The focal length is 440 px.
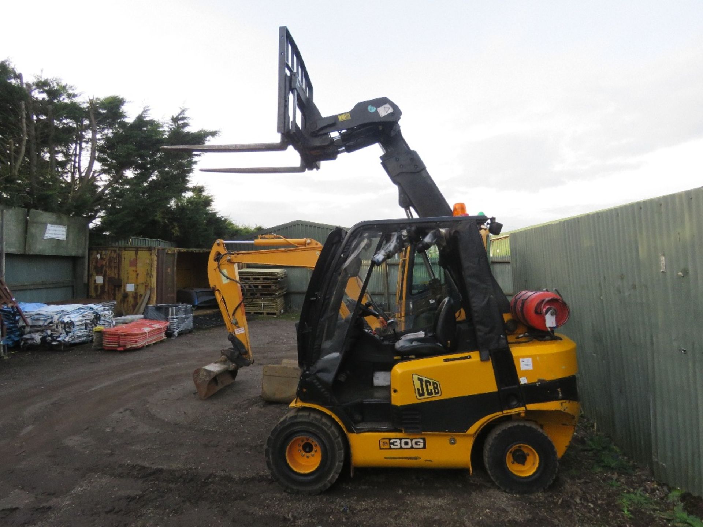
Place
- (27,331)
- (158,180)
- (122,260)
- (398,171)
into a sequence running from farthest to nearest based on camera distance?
(158,180) → (122,260) → (27,331) → (398,171)

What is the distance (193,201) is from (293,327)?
1016 cm

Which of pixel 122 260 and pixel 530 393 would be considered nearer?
pixel 530 393

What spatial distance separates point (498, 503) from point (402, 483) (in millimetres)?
863

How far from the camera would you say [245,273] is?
16516mm

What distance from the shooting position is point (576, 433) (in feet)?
17.2

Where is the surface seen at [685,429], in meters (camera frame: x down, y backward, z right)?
(1.36, -3.62, 2.72)

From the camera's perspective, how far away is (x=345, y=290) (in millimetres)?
4164

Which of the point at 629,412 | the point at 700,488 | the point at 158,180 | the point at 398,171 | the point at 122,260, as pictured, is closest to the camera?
the point at 700,488

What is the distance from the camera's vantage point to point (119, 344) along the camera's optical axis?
1077cm

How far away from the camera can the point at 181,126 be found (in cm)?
2127

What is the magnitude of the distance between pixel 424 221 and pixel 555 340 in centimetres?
162

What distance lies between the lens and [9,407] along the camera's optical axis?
6.70m

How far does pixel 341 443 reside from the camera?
155 inches

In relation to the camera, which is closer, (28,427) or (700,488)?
(700,488)

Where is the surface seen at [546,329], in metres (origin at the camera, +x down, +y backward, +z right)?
(0.58, -3.90, 1.71)

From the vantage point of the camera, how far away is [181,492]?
13.4 feet

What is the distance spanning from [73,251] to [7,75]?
6042mm

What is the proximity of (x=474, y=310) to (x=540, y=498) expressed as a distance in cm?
168

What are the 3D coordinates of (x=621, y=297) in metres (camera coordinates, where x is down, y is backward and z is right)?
(0.35, -4.52, 2.74)

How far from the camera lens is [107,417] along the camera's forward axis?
6199 millimetres

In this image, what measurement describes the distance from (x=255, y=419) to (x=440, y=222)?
12.3ft

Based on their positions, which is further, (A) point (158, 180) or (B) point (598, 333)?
(A) point (158, 180)
